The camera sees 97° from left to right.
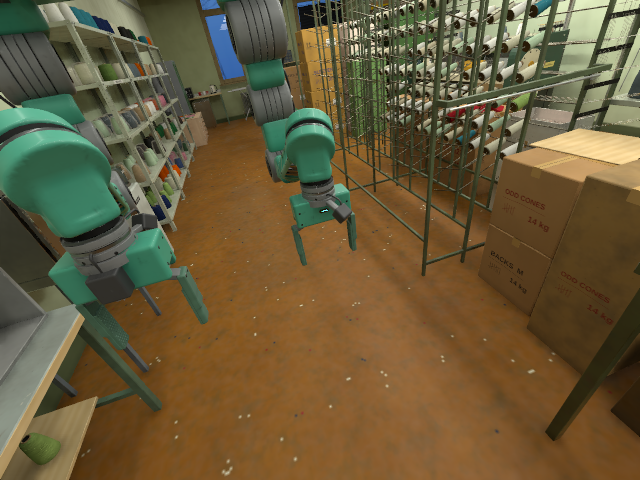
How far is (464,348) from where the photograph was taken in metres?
1.615

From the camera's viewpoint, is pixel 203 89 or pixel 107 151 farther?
pixel 203 89

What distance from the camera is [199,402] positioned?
158.5cm

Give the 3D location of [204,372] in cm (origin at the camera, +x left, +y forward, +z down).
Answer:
(70.7, 173.6, 81.1)

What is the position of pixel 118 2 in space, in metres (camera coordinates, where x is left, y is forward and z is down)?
(3.920, 5.517, -4.620)

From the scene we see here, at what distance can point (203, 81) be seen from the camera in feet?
27.779

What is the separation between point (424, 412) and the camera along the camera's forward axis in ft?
4.514

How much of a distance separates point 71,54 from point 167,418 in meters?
3.821

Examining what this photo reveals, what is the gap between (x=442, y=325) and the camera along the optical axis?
176.0 cm

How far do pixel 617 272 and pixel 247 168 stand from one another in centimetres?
469.3

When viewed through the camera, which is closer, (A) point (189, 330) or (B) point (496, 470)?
(B) point (496, 470)

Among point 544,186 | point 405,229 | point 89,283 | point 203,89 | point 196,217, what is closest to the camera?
point 89,283

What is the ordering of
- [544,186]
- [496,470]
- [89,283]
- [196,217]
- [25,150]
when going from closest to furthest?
[25,150] → [89,283] → [496,470] → [544,186] → [196,217]

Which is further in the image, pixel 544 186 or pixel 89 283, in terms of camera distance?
pixel 544 186

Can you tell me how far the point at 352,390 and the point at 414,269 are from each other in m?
1.063

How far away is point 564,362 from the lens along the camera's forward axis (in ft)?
4.826

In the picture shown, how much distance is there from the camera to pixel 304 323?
193.4 centimetres

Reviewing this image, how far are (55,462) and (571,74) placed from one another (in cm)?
309.8

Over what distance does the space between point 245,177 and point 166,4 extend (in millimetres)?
6535

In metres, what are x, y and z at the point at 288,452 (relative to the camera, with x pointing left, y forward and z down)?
(0.147, 1.323, 0.991)

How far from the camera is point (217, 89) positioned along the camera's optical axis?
329.65 inches

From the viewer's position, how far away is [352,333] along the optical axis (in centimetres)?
181.0

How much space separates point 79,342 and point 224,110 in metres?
8.610
